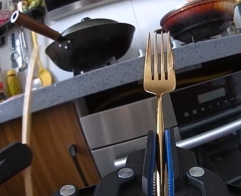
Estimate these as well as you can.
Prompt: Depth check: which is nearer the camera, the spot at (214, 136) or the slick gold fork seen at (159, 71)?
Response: slick gold fork seen at (159, 71)

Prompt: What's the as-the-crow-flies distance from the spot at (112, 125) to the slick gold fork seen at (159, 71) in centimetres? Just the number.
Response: 26.1

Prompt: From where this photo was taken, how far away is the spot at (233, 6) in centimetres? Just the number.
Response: 54.6

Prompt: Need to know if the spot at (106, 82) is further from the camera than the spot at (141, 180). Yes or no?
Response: Yes

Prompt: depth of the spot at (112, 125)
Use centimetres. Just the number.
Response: 39.9

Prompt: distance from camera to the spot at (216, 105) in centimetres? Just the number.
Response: 38.2

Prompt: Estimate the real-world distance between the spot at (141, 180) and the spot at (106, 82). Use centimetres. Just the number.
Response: 29.5

